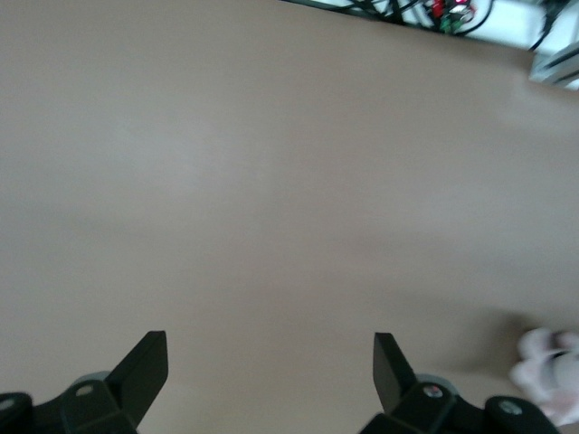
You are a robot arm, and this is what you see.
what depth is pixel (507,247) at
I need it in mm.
That's 579 mm.
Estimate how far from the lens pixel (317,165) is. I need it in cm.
Roughly 57 cm.
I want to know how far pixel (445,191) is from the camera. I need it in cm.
57 cm.
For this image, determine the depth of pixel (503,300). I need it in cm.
I'd estimate 59 cm.
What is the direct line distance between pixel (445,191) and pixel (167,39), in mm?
Just about 516 mm.
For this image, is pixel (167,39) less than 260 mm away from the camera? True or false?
False
